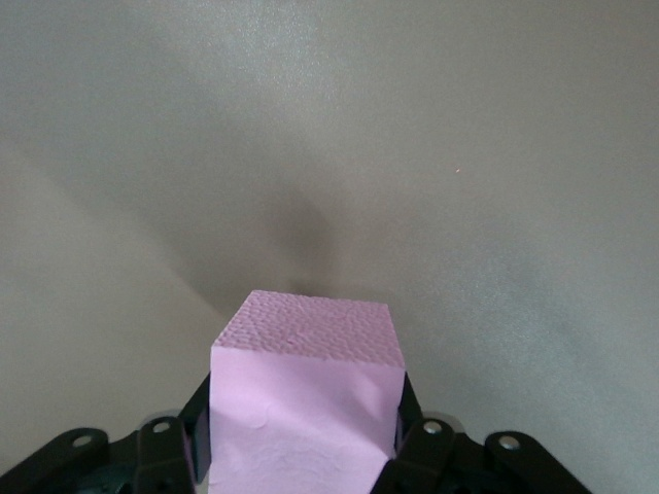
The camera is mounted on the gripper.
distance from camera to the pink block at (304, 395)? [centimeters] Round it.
12 cm
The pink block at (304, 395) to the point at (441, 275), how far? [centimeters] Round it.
13 cm
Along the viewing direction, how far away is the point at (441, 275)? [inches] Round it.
9 in
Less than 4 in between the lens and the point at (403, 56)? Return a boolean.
false
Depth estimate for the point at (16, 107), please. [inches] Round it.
9 in
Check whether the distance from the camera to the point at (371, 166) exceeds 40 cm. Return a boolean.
false
